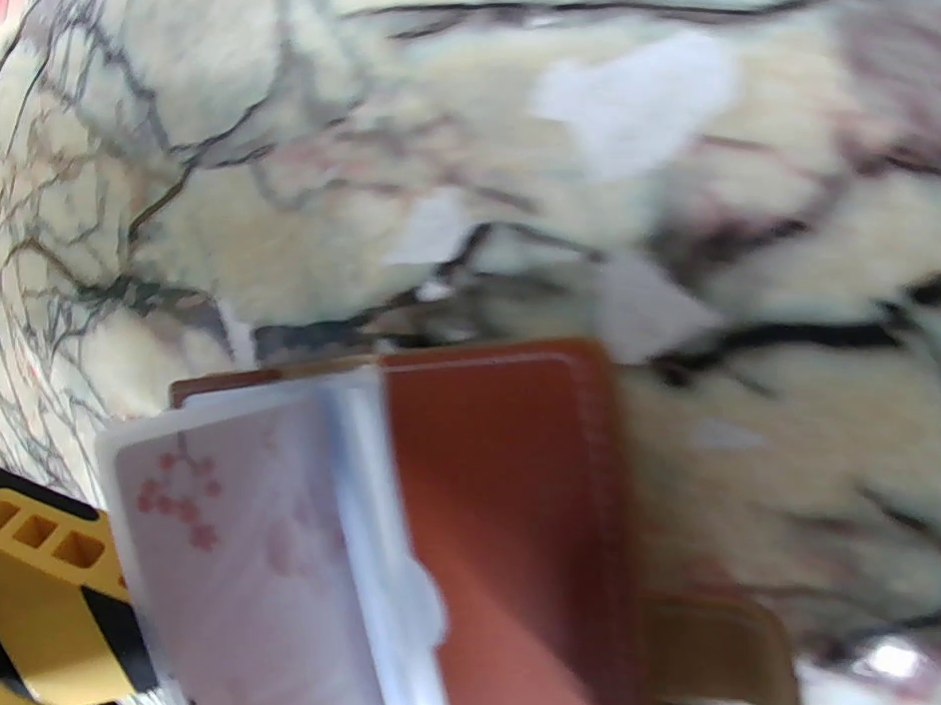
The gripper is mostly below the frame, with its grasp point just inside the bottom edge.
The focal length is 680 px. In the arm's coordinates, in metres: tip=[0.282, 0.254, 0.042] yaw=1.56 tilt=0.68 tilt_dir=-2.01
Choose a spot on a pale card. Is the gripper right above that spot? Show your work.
Pale card: pixel (234, 564)
Spot straight below the gripper: (549, 625)
Gap right in the image ~ -0.051 m
Gap up in the image ~ 0.005 m
Image right, in the arm's axes = (cos(yaw), sin(yaw)) = (cos(1.56), sin(1.56)) = (0.011, 1.000)
Image up, in the arm's axes = (-sin(yaw), cos(yaw)) = (-1.000, 0.011)
Move = gap right * image right + gap up * image up = -0.051 * (0.011, 1.000) + 0.005 * (-1.000, 0.011) = (-0.006, -0.051) m
Goal = tip + move = (0.282, 0.254) + (-0.006, -0.051) = (0.276, 0.203) m
Distance to move = sqrt((-0.006)**2 + (-0.051)**2) = 0.051 m
Lined up (within 0.02 m)? 0.051 >= 0.02, so no
